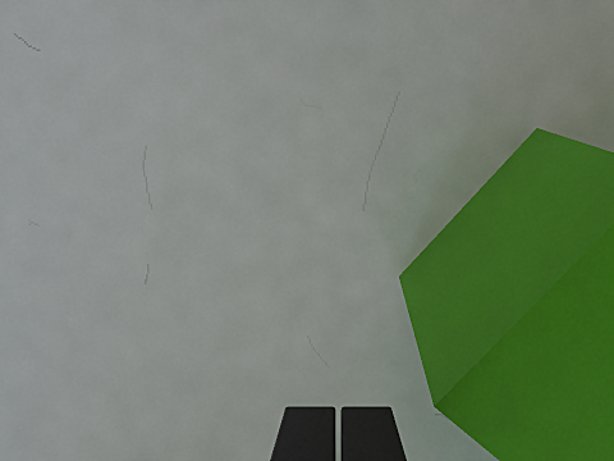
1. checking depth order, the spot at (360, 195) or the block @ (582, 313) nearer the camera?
That would be the block @ (582, 313).
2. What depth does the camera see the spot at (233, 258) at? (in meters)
Roughly 0.198 metres from the viewpoint.
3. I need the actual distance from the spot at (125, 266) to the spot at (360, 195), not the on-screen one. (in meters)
About 0.068 metres.
